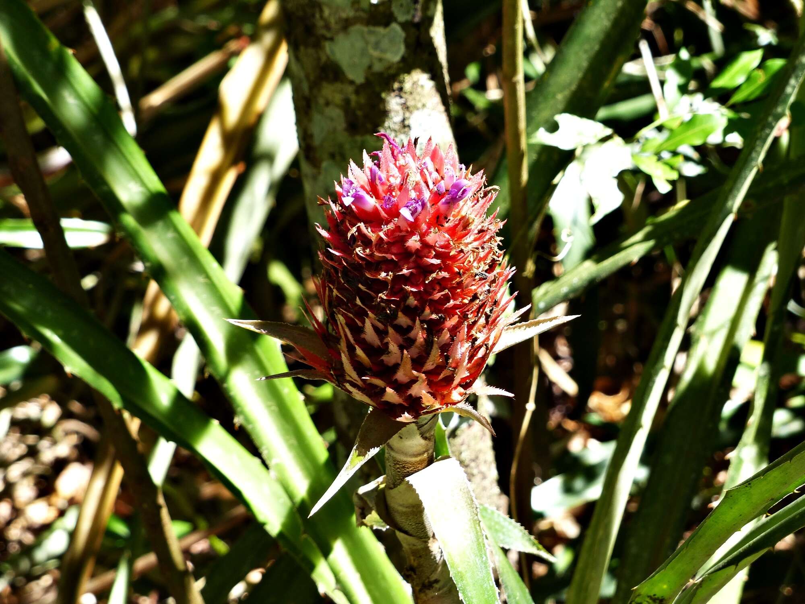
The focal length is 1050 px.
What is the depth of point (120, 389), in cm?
51.8
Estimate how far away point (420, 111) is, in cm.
56.3
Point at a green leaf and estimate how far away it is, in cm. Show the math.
Location: (363, 449)
Opposite edges: (310, 515), (389, 416)
Apparent size = √((389 - 310)² + (515 - 416)²) = 127 px
Real size ≈ 5.0 cm
Distance from the camera = focal length · real size / apparent size = 1050 · 5.0 / 127 = 41.3 cm
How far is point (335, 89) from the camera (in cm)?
56.0
